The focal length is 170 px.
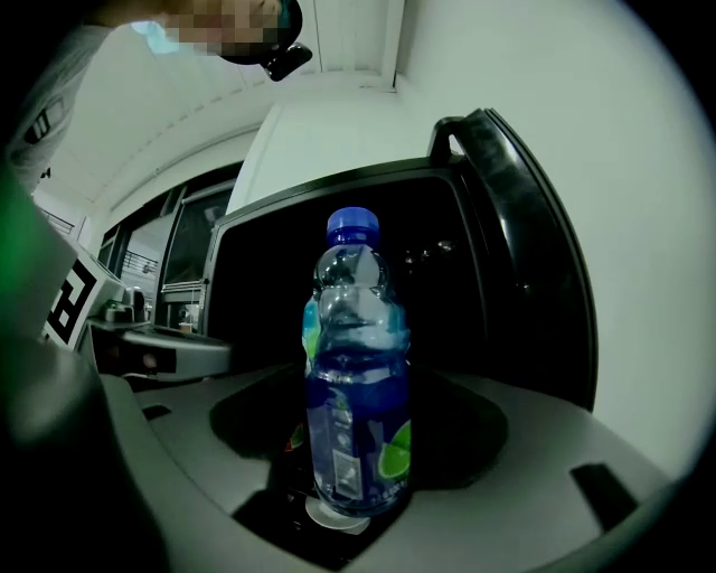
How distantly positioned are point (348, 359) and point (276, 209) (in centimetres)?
19.6

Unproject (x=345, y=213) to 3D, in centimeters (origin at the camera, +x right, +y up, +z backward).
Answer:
(-0.8, 4.5, -10.2)

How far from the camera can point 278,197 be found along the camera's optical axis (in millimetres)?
191

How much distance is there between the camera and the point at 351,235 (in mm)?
100

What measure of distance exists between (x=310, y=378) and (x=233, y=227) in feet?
0.807

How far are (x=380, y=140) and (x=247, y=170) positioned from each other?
71.9cm

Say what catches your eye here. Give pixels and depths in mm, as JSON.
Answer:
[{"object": "drink bottle", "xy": [356, 370], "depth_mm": 75}]

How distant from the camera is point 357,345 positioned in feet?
0.253

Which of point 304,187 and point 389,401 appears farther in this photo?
point 304,187

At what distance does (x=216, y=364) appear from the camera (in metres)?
0.108

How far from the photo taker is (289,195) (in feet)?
0.611

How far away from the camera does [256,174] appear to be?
0.709 metres

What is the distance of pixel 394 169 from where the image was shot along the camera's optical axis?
157 millimetres

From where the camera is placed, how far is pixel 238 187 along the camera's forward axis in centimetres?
66.6

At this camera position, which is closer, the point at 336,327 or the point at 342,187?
the point at 336,327

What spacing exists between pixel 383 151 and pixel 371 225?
881 mm

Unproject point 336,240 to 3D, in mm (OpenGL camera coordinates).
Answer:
(-13, 27, -102)

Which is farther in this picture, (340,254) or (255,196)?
(255,196)
